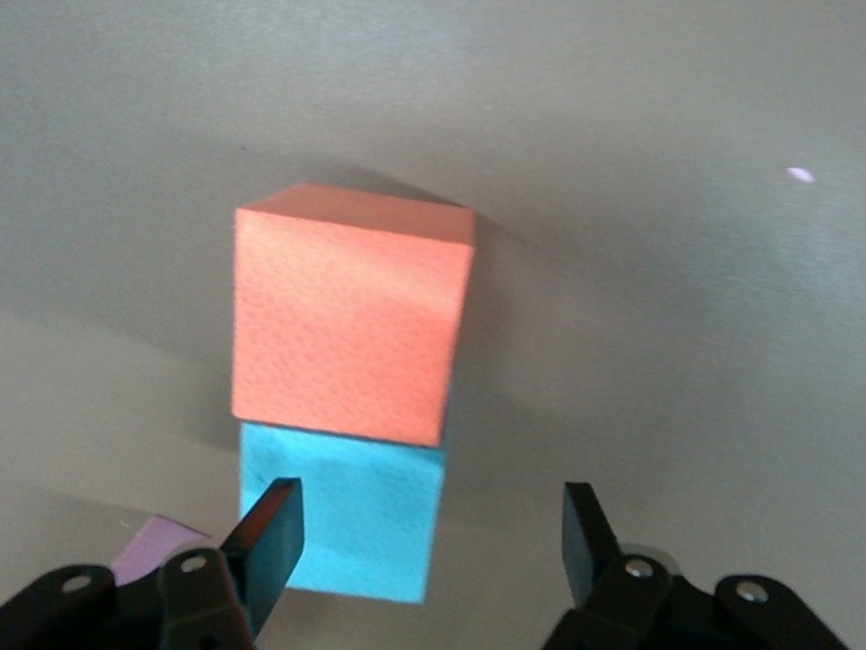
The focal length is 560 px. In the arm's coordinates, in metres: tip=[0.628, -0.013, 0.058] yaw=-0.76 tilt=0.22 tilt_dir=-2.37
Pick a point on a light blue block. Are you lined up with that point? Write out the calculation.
Light blue block: at (371, 494)
Spot straight below the gripper: (433, 511)
Offset right in the picture ≈ -0.018 m
Offset up in the picture ≈ 0.006 m
Picture right, in the arm's axes = (cos(yaw), sin(yaw)) = (cos(-0.76), sin(-0.76)) = (0.725, -0.689)
Picture up, in the arm's axes = (-sin(yaw), cos(yaw)) = (0.689, 0.725)
Move = offset right × picture right + offset up × picture up = -0.018 × (0.725, -0.689) + 0.006 × (0.689, 0.725) = (-0.009, 0.017) m
New position = tip + move = (0.628, -0.013) + (-0.009, 0.017) = (0.619, 0.004) m
Length of the move = √((-0.009)² + 0.017²) = 0.019 m
Lined up (within 0.02 m)? 0.019 < 0.02, so yes
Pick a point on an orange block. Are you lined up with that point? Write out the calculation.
Orange block: at (352, 277)
Spot straight below the gripper: (433, 511)
Offset right in the picture ≈ -0.018 m
Offset up in the picture ≈ 0.074 m
Picture right, in the arm's axes = (cos(yaw), sin(yaw)) = (cos(-0.76), sin(-0.76)) = (0.725, -0.689)
Picture up, in the arm's axes = (-sin(yaw), cos(yaw)) = (0.689, 0.725)
Move = offset right × picture right + offset up × picture up = -0.018 × (0.725, -0.689) + 0.074 × (0.689, 0.725) = (0.038, 0.066) m
New position = tip + move = (0.628, -0.013) + (0.038, 0.066) = (0.666, 0.053) m
Length of the move = √(0.038² + 0.066²) = 0.076 m
Lined up (within 0.02 m)? 0.076 ≥ 0.02, so no
